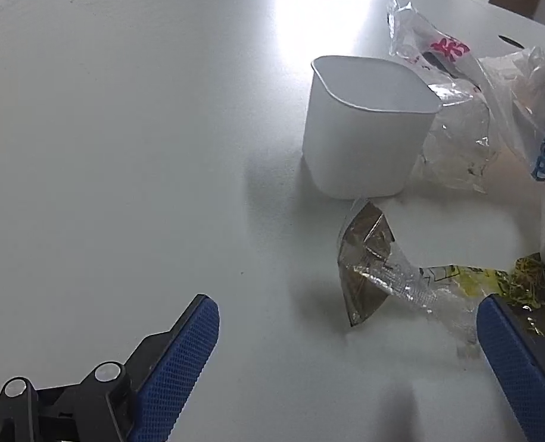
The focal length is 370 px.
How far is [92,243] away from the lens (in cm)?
16.2

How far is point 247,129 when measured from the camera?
23.1 cm

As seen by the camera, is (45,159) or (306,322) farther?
(45,159)

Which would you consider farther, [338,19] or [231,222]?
[338,19]

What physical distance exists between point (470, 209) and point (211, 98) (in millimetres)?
192

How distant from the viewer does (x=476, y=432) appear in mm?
110

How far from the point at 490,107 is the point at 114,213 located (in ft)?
0.702

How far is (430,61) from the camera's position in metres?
0.172

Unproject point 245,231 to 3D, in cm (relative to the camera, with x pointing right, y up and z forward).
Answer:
(-1.3, -0.5, 17.4)

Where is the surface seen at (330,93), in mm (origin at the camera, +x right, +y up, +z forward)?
(26, 59, 160)

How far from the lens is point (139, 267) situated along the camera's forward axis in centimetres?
15.6

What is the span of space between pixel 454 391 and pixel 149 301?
0.426 feet

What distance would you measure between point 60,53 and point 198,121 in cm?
22.1

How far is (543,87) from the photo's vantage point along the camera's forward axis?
174 millimetres

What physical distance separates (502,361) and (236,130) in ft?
0.647

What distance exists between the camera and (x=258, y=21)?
15.13 inches

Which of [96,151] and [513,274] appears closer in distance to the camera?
[513,274]

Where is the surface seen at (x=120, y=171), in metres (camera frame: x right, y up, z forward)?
(-0.088, 0.027, 0.196)

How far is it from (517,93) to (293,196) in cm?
16.1

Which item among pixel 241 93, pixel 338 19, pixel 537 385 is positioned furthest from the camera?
pixel 338 19

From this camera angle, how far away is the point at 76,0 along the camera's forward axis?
1.504 ft

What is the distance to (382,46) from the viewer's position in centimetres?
36.8

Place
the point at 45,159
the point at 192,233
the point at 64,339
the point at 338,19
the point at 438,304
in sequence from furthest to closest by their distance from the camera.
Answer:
the point at 338,19, the point at 45,159, the point at 192,233, the point at 438,304, the point at 64,339
